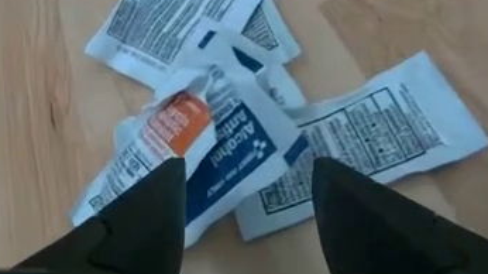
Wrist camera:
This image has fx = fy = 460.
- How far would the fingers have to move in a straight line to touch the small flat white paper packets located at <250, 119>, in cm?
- around 1.8 cm
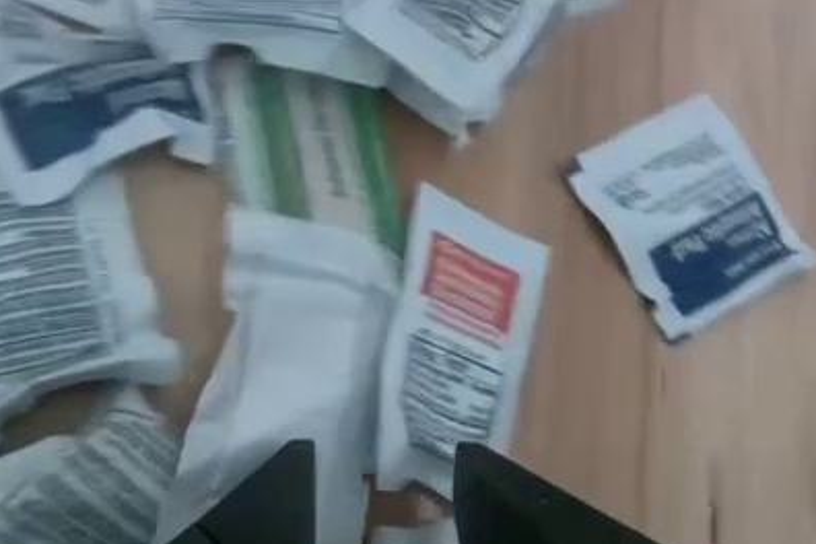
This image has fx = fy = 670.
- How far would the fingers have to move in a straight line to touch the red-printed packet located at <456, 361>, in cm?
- around 2.6 cm
